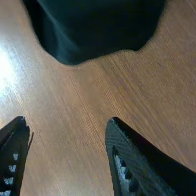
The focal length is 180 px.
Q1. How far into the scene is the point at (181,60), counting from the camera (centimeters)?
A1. 32.6

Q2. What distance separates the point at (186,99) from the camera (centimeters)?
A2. 31.5

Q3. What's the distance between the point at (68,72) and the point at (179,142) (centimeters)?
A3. 22.2

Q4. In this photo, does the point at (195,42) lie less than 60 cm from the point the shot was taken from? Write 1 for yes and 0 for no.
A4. 1

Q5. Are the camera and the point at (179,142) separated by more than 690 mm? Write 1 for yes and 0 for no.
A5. 0

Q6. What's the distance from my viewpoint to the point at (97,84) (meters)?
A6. 0.330

